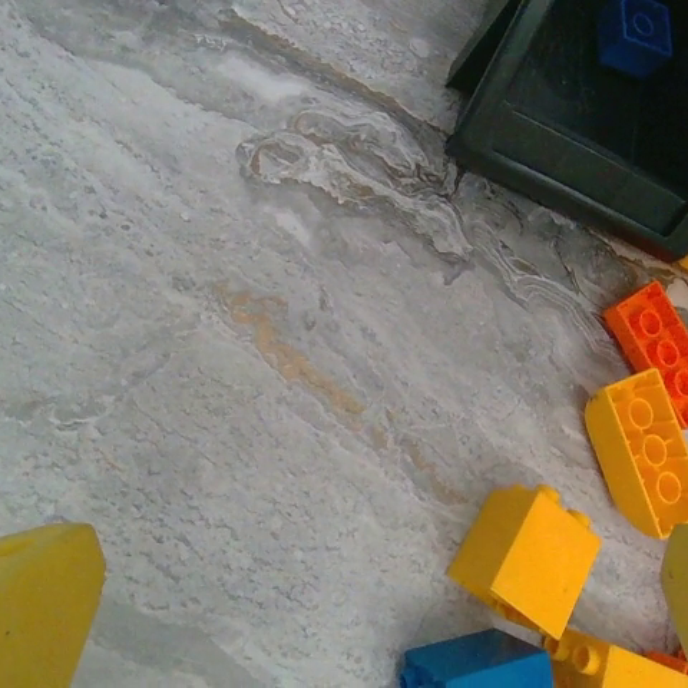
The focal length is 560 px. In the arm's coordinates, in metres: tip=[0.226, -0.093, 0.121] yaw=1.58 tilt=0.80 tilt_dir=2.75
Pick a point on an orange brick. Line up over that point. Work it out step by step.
Orange brick: pixel (664, 351)
Spot straight below the gripper: (262, 529)
Offset right in the image ≈ 0.182 m
Offset up in the image ≈ 0.077 m
Image right, in the arm's axes = (cos(yaw), sin(yaw)) = (cos(1.58), sin(1.58)) = (-0.009, 1.000)
Image up, in the arm's axes = (-sin(yaw), cos(yaw)) = (-1.000, -0.009)
Move = offset right · image right + offset up · image up = 0.182 · (-0.009, 1.000) + 0.077 · (-1.000, -0.009) = (-0.079, 0.181) m
Target = tip + move = (0.226, -0.093) + (-0.079, 0.181) = (0.147, 0.088) m
Distance to move = √((-0.079)² + 0.181²) = 0.197 m
Lined up already (within 0.02 m)? 0.197 ≥ 0.02, so no
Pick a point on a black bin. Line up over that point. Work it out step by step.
Black bin: pixel (596, 164)
Spot straight below the gripper: (262, 529)
Offset right in the image ≈ 0.120 m
Offset up in the image ≈ 0.143 m
Image right, in the arm's axes = (cos(yaw), sin(yaw)) = (cos(1.58), sin(1.58)) = (-0.009, 1.000)
Image up, in the arm's axes = (-sin(yaw), cos(yaw)) = (-1.000, -0.009)
Move = offset right · image right + offset up · image up = 0.120 · (-0.009, 1.000) + 0.143 · (-1.000, -0.009) = (-0.144, 0.119) m
Target = tip + move = (0.226, -0.093) + (-0.144, 0.119) = (0.082, 0.026) m
Distance to move = √((-0.144)² + 0.119²) = 0.187 m
Lined up already (within 0.02 m)? 0.187 ≥ 0.02, so no
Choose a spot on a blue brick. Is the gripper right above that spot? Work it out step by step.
Blue brick: pixel (480, 664)
Spot straight below the gripper: (262, 529)
Offset right in the image ≈ 0.068 m
Offset up in the image ≈ -0.042 m
Image right, in the arm's axes = (cos(yaw), sin(yaw)) = (cos(1.58), sin(1.58)) = (-0.009, 1.000)
Image up, in the arm's axes = (-sin(yaw), cos(yaw)) = (-1.000, -0.009)
Move = offset right · image right + offset up · image up = 0.068 · (-0.009, 1.000) + (-0.042) · (-1.000, -0.009) = (0.041, 0.068) m
Target = tip + move = (0.226, -0.093) + (0.041, 0.068) = (0.267, -0.025) m
Distance to move = √(0.041² + 0.068²) = 0.079 m
Lined up (within 0.02 m)? 0.079 ≥ 0.02, so no
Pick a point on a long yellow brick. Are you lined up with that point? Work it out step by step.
Long yellow brick: pixel (647, 452)
Spot straight below the gripper: (262, 529)
Offset right in the image ≈ 0.158 m
Offset up in the image ≈ 0.030 m
Image right, in the arm's axes = (cos(yaw), sin(yaw)) = (cos(1.58), sin(1.58)) = (-0.009, 1.000)
Image up, in the arm's axes = (-sin(yaw), cos(yaw)) = (-1.000, -0.009)
Move = offset right · image right + offset up · image up = 0.158 · (-0.009, 1.000) + 0.030 · (-1.000, -0.009) = (-0.031, 0.158) m
Target = tip + move = (0.226, -0.093) + (-0.031, 0.158) = (0.195, 0.065) m
Distance to move = √((-0.031)² + 0.158²) = 0.161 m
Lined up (within 0.02 m)? 0.161 ≥ 0.02, so no
